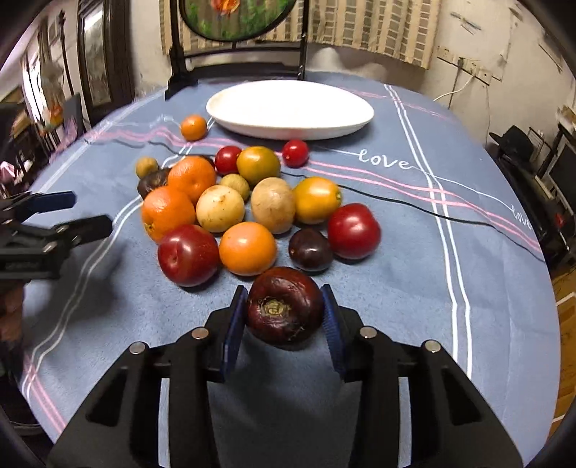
the fruit at (x=355, y=233)_width (centimetres): 3.6
deeper of the white plate at (x=274, y=109) and the fruit at (x=355, y=233): white plate
